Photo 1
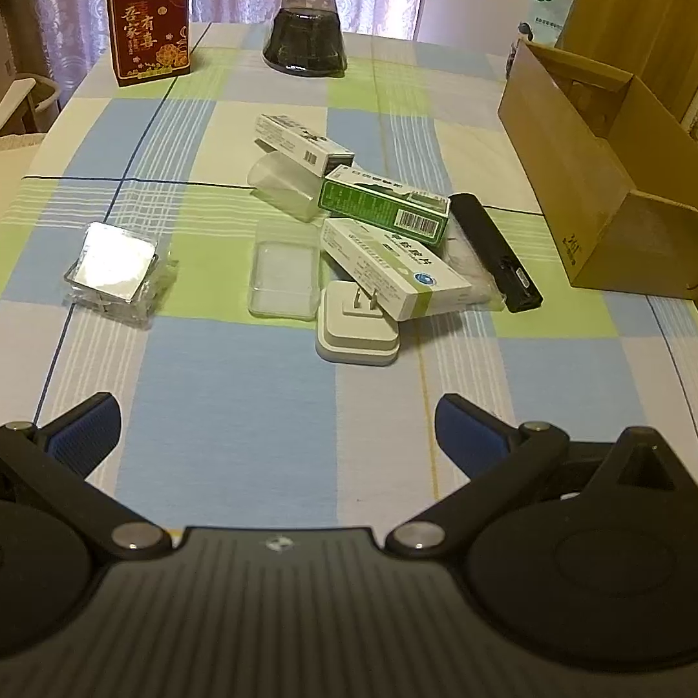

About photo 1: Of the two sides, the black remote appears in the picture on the right.
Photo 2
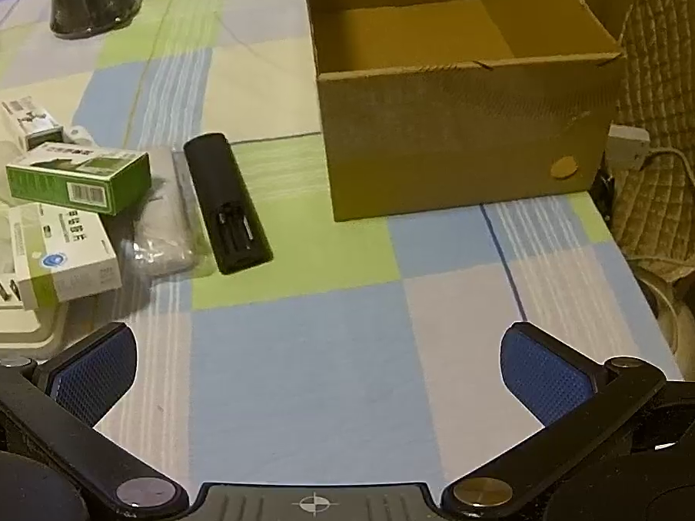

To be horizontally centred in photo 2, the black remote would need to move right.
